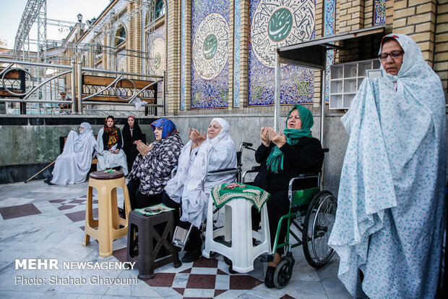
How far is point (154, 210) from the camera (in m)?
2.90
